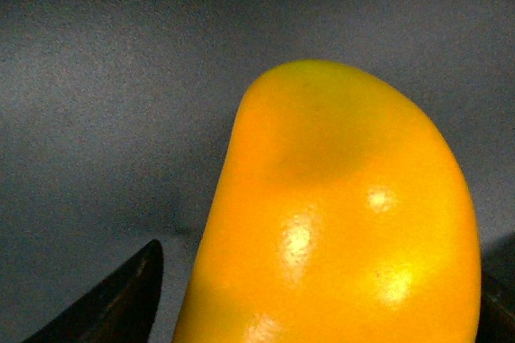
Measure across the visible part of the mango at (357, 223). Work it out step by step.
Real size ≈ 5.5 cm
Endpoints: (206, 223), (476, 223)
Size in pixels = 476 − 206 = 270 px
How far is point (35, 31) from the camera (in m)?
0.099
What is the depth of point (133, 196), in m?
0.108
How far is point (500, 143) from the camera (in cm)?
10.1
